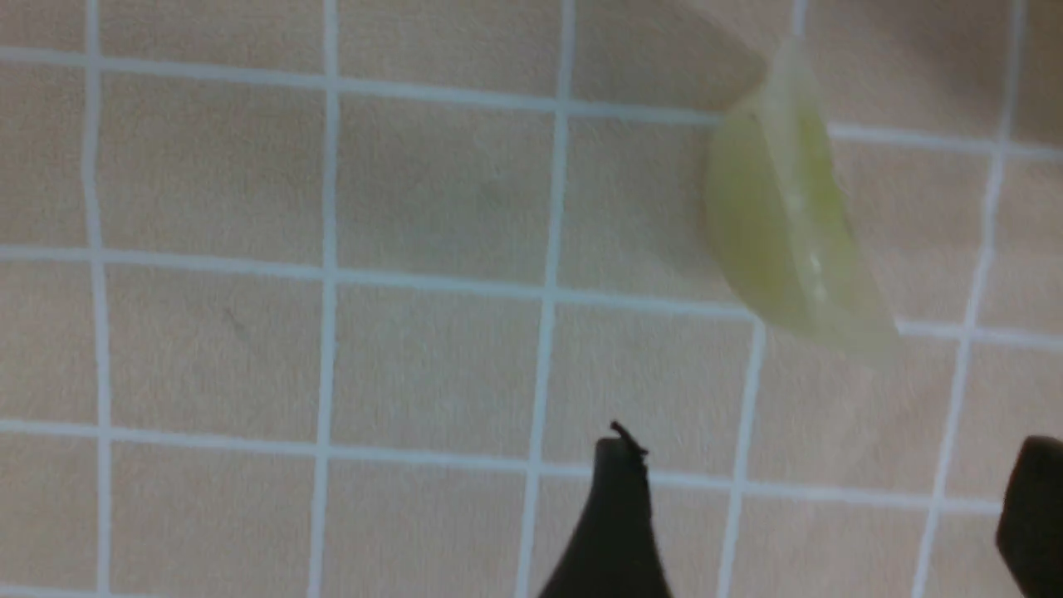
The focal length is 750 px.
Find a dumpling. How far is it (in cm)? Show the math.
Location: (789, 232)
Edge pixels: (702, 244), (845, 198)
Size in pixels = √((845 - 702)² + (244 - 198)²) = 150 px
Physical size ≈ 3.4 cm
Distance from the camera = focal length × physical size / size in pixels = 750 × 3.4 / 150 = 17.0 cm
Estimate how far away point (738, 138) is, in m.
0.17
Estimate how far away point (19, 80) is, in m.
0.16
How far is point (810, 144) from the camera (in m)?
0.17
